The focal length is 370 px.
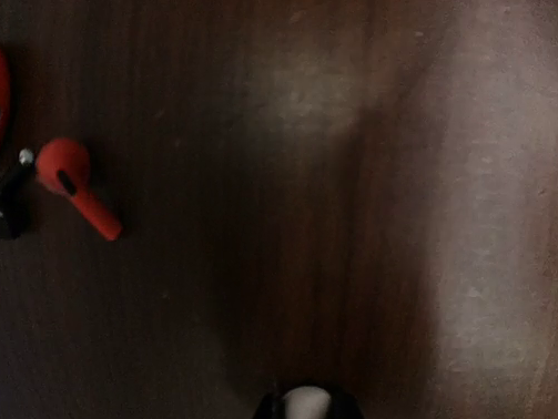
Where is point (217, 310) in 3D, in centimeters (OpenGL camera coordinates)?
(-1.6, -2.7, -9.6)

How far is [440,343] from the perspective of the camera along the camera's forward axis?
0.280 ft

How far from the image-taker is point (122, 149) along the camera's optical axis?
94 mm

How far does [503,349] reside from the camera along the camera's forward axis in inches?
3.23

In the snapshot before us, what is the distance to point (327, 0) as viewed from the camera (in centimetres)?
7.8

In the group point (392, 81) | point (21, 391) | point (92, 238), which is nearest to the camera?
point (392, 81)

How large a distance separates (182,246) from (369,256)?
48mm

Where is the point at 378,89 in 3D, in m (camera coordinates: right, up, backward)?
(0.022, 0.027, -0.079)

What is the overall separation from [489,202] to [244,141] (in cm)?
6.0

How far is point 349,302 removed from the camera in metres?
0.09

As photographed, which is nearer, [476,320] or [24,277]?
[476,320]

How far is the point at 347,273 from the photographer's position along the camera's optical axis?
8.7cm

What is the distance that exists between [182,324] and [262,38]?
78mm

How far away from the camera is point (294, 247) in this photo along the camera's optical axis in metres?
0.09

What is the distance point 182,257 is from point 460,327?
2.93 inches

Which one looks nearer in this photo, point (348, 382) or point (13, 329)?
point (348, 382)

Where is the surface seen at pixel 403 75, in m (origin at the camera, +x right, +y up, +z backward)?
(0.028, 0.030, -0.077)

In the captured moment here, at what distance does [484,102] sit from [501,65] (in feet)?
0.03

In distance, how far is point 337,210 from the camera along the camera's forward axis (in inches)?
3.36

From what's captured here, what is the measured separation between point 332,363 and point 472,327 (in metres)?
0.04

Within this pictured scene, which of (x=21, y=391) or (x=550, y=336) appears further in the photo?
(x=21, y=391)

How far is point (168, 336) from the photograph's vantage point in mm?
101

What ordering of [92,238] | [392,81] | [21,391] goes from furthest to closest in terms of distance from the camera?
1. [21,391]
2. [92,238]
3. [392,81]
